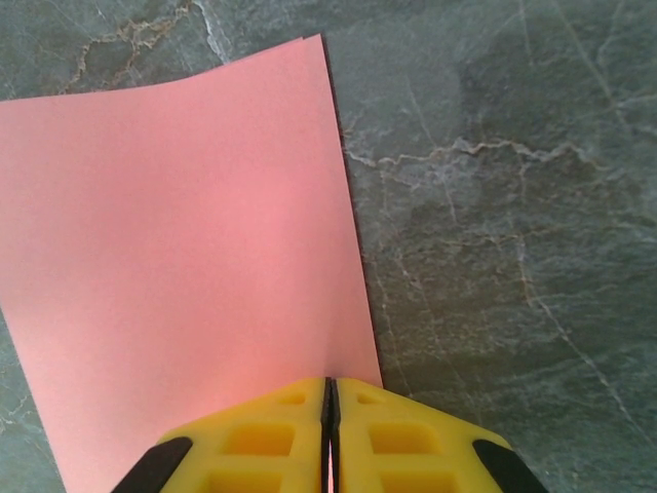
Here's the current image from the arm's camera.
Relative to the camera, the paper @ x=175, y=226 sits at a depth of 0.095 m.
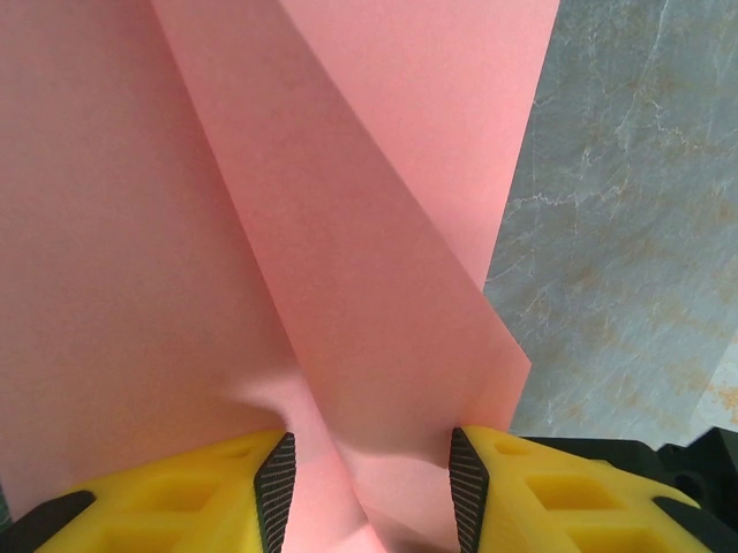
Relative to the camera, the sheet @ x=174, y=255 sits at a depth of 0.063 m.
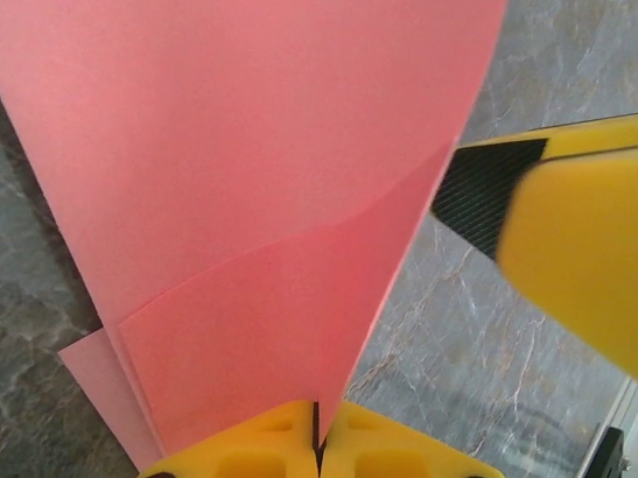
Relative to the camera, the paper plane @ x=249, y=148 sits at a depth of 0.096 m.
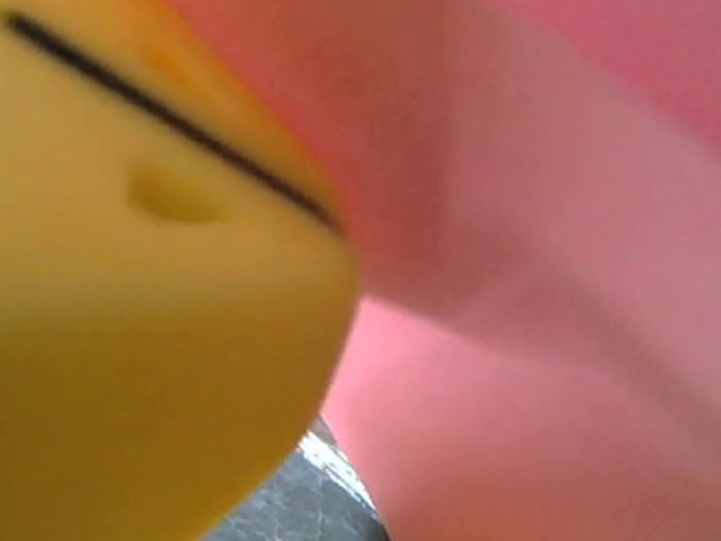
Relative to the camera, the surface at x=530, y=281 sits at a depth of 0.068 m.
